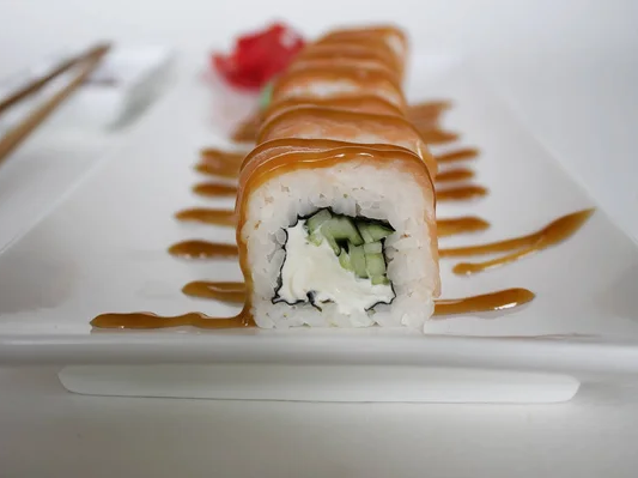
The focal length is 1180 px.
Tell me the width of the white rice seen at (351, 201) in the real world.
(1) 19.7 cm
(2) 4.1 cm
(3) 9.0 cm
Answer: 2
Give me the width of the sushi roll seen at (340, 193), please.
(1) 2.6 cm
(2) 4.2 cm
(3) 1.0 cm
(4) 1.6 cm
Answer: 2
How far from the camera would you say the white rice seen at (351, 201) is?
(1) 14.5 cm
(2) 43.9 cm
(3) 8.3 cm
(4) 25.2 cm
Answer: 4
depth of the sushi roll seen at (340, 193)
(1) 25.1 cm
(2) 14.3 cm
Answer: 1
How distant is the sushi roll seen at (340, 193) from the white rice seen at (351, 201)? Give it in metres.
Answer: 0.003 m
